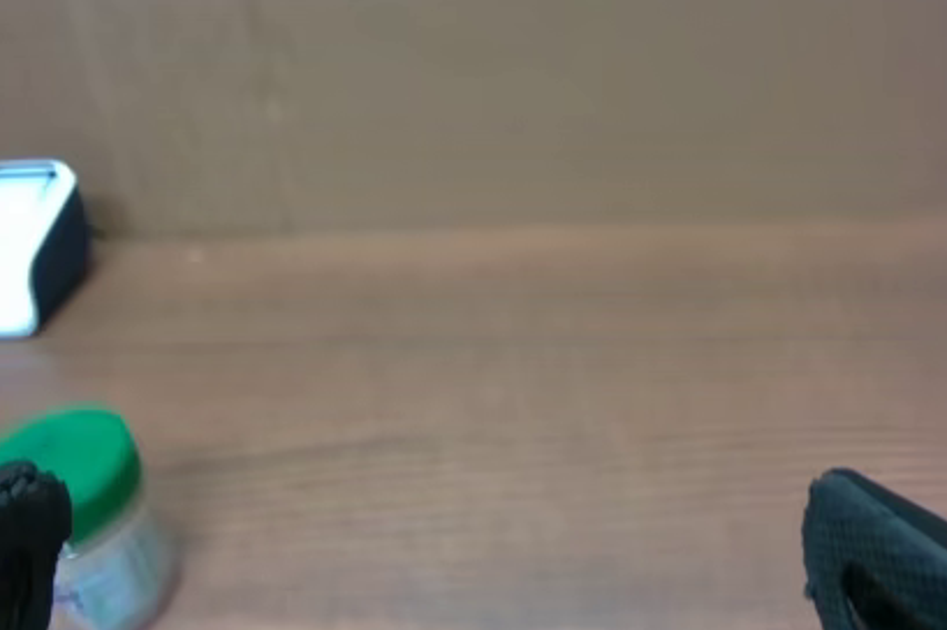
**Question:** What is the remaining forward travel for the fingers to reach the jar? (in millimeters) Digits only.
**Answer:** 154

**Question:** What vertical offset, in the gripper frame, lies between the jar and the gripper's approach axis? (in millimeters)
**Answer:** 184 down

**Question:** Looking at the image, how far left or right of the fingertips is the jar? (in millimeters)
**Answer:** 139 left

